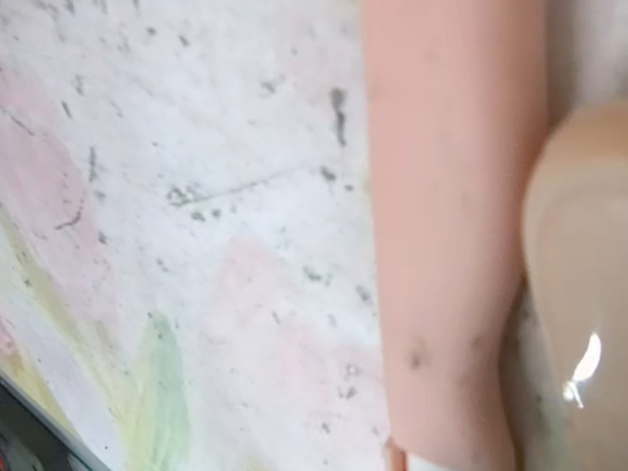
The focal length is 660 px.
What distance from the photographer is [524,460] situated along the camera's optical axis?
0.085 metres

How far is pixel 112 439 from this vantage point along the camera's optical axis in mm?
243

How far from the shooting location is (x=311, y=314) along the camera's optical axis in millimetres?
110

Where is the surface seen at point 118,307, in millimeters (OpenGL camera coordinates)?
(-46, -16, -177)

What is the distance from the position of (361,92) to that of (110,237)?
97 millimetres

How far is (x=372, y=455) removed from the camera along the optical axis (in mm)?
117

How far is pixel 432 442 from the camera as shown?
83mm

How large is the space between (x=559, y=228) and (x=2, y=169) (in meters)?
0.174

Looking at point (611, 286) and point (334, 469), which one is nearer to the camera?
point (611, 286)

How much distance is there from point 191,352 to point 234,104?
0.073 meters

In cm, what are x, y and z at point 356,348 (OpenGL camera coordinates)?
(0.8, -1.7, -10.5)

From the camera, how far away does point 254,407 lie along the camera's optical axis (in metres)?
0.144

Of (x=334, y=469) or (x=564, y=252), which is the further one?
(x=334, y=469)

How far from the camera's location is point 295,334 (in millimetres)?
117

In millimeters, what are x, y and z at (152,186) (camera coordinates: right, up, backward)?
(-28, 9, -132)

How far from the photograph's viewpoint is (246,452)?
0.160 m

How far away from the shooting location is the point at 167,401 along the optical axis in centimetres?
18.3

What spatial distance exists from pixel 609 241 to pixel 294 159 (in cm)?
5.4

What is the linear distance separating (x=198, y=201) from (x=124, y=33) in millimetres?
28

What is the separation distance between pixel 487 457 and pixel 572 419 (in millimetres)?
25
